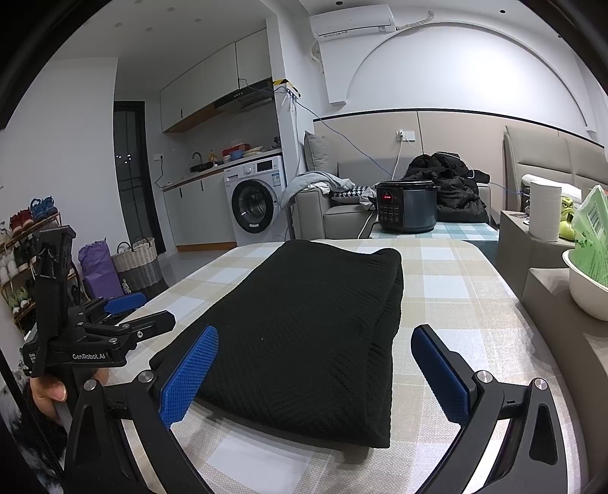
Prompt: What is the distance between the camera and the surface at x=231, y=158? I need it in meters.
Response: 2.20

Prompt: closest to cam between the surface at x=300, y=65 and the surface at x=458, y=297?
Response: surface at x=458, y=297

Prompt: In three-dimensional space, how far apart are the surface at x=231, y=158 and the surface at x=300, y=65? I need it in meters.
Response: 1.27

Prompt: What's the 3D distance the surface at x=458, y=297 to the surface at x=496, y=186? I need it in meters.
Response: 2.41

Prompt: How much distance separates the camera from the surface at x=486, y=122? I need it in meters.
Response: 1.68

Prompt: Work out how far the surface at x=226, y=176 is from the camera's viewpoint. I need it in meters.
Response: 2.15

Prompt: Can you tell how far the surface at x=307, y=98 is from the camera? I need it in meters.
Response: 2.03

